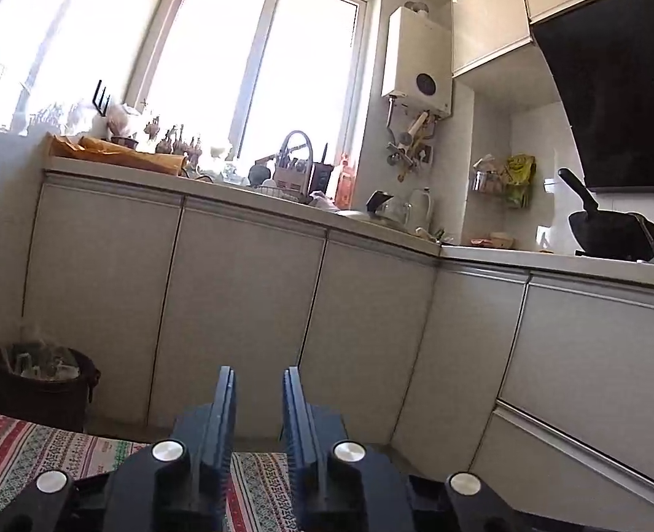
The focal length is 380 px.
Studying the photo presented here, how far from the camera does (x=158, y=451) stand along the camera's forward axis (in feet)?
0.218

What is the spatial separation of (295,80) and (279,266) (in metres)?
1.149

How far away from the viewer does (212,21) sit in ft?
5.098

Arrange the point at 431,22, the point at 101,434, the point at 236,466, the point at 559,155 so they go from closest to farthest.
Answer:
the point at 236,466, the point at 101,434, the point at 559,155, the point at 431,22

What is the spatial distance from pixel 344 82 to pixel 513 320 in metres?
1.458

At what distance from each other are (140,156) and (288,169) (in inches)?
28.54

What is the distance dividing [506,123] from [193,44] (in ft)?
5.132

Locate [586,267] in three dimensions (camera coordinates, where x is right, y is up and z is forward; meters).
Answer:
(0.570, 0.005, 0.682)

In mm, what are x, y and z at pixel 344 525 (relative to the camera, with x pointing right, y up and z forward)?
(6, -52, 64)

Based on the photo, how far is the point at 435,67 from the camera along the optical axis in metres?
1.633

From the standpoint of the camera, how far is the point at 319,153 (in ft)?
5.718

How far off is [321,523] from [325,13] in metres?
2.223

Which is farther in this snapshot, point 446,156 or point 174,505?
point 446,156

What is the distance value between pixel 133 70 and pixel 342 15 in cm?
116.3

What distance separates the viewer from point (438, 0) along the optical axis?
1739mm

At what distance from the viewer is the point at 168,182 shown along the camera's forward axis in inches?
34.94

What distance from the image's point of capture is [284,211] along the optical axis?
3.305 ft

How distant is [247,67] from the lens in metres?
1.622

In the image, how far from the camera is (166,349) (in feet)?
3.030

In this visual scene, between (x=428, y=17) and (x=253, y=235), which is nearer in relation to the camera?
(x=253, y=235)

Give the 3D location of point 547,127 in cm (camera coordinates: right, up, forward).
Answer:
(103.3, 62.9, 143.8)

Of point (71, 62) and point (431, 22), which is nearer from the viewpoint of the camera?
point (71, 62)

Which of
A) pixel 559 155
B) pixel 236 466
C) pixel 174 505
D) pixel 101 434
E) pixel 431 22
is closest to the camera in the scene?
pixel 174 505
